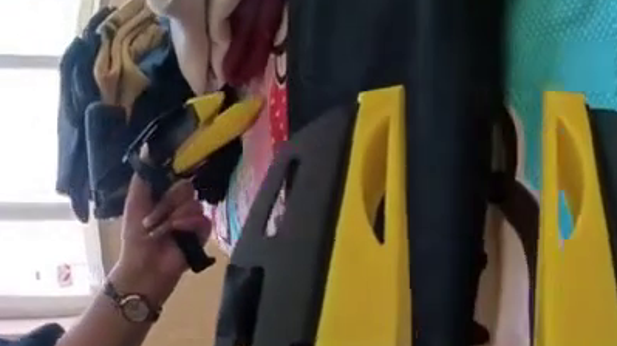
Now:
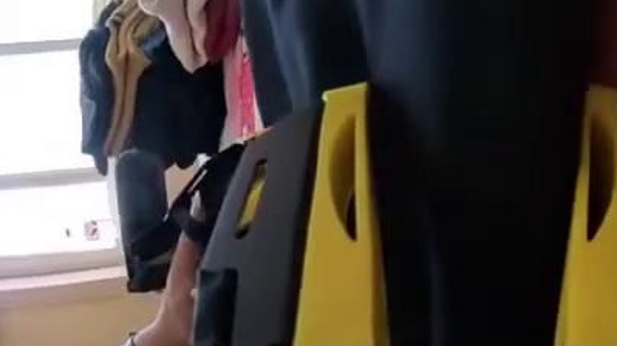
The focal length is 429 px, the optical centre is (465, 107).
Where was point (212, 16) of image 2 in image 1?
[239, 27]
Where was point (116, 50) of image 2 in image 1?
[108, 63]
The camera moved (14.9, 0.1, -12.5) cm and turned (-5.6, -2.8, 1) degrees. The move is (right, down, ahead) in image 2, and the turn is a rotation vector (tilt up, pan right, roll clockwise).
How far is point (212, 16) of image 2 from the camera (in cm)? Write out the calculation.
Match in image 1: (239, 27)
Lens distortion: too large to triangulate
Estimated depth ≈ 62.4 cm
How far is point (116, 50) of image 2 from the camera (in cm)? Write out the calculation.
Match in image 1: (108, 63)
Lens distortion: too large to triangulate
Estimated depth ≈ 64.6 cm
